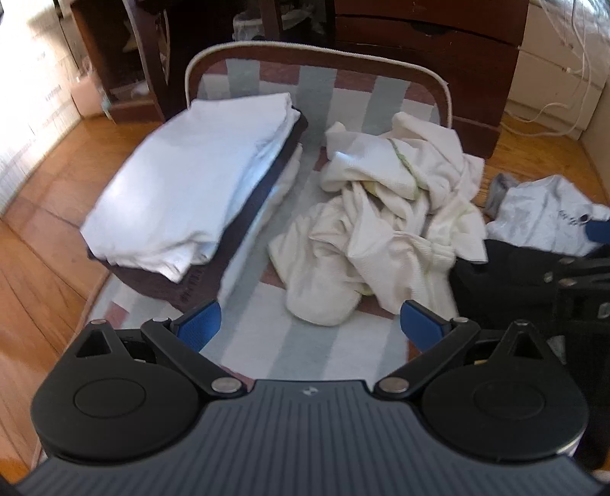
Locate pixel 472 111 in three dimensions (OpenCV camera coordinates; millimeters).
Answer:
(335, -273, 450)

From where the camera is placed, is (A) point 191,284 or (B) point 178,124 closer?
(A) point 191,284

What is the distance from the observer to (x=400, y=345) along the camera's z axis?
353mm

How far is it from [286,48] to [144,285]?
1.314 ft

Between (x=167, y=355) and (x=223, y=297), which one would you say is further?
(x=223, y=297)

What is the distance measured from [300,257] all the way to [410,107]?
347mm

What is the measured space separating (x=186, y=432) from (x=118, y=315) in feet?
1.519

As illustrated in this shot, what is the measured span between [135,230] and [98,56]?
0.845m

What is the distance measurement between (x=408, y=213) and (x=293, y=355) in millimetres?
239

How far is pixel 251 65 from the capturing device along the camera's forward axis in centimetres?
40.2

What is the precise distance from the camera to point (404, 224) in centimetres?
35.1

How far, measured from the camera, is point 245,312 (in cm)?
39.7

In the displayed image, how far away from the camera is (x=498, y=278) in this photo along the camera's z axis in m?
0.317

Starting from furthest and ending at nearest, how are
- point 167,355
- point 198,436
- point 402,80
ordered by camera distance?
point 402,80 > point 167,355 > point 198,436

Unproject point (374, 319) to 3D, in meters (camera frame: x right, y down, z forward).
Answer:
(0.095, 0.098, 0.373)

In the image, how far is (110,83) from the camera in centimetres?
70.0

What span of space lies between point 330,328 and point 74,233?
62.2 cm

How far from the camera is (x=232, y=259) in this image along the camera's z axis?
37.9cm

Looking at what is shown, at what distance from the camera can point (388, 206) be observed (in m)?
0.360

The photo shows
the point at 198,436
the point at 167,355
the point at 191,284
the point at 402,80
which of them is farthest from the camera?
the point at 402,80

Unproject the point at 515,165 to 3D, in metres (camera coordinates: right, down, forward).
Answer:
(0.483, -0.190, 0.505)

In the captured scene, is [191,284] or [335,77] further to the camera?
[335,77]

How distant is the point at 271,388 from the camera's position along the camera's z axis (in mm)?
62
